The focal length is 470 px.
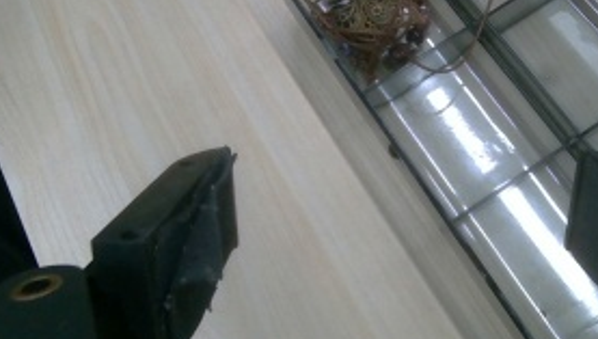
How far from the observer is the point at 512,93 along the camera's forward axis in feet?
0.62

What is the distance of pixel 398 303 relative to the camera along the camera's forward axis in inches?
7.23

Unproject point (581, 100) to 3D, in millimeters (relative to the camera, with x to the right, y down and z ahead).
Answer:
(118, -29, 182)

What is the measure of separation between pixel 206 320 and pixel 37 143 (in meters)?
0.12

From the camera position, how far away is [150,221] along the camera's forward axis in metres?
0.07

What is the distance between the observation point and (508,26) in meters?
0.19

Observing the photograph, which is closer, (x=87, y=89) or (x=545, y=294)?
(x=545, y=294)

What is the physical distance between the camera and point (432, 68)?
0.20 metres

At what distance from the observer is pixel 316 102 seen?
0.21 m

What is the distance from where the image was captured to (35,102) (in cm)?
23.7

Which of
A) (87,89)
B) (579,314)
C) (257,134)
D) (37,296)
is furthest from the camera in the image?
(87,89)

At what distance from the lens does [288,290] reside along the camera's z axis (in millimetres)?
194

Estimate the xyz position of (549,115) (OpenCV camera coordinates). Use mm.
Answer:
(104, -22, 183)

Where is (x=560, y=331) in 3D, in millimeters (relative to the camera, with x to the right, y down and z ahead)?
(99, 61, 169)

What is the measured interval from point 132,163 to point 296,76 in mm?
83

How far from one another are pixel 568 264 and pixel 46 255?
0.22 meters

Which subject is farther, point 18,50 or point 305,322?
point 18,50

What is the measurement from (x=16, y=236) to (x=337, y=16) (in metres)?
0.26

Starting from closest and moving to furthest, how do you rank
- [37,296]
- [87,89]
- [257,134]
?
[37,296] < [257,134] < [87,89]

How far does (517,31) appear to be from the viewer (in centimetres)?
19.3

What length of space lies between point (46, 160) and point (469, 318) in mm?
198

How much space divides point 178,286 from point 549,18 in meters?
0.19
